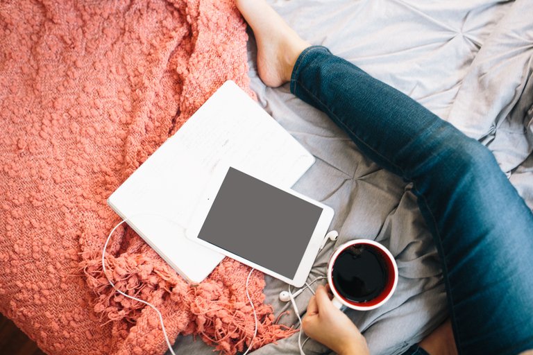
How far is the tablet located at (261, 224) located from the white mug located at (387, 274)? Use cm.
20.3 cm

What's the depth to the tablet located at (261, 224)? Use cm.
81.7 cm

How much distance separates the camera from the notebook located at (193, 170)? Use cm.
83.2 cm

